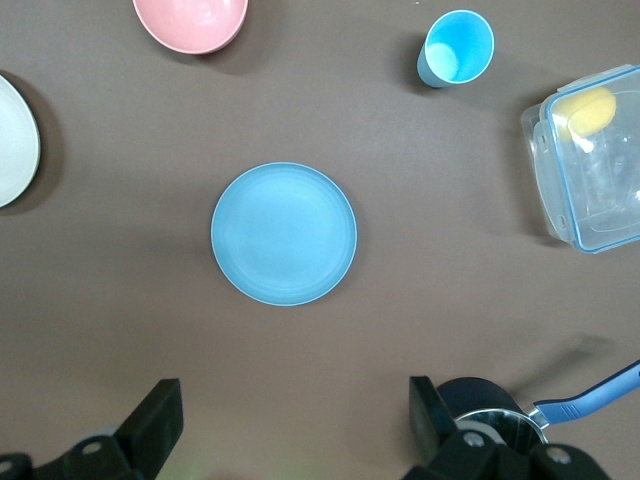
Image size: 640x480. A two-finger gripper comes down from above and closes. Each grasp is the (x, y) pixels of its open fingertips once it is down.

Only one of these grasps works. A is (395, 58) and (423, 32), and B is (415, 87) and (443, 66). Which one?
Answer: B

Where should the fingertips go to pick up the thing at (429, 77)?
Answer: [[413, 89], [441, 58]]

